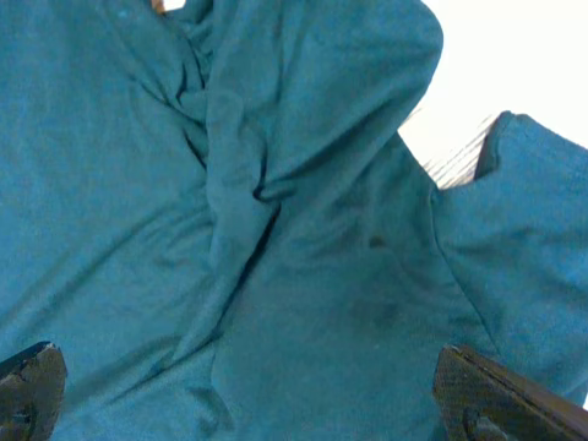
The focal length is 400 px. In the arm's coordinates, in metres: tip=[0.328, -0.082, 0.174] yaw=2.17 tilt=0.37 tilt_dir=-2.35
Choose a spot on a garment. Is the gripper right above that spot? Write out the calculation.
Garment: pixel (196, 222)
Going straight down, the gripper lands at: (270, 252)
Error right in the picture ≈ -0.052 m
Error up in the picture ≈ 0.020 m
Picture right, in the arm's axes = (cos(yaw), sin(yaw)) = (cos(2.17), sin(2.17)) = (-0.564, 0.826)
Picture up, in the arm's axes = (-sin(yaw), cos(yaw)) = (-0.826, -0.564)
Move = error right * picture right + error up * picture up = -0.052 * (-0.564, 0.826) + 0.020 * (-0.826, -0.564) = (0.013, -0.054) m
New position = tip + move = (0.328, -0.082) + (0.013, -0.054) = (0.341, -0.136) m
Distance to move = sqrt(0.013^2 + (-0.054)^2) = 0.056 m
Lined up (within 0.02 m)? 0.056 >= 0.02, so no
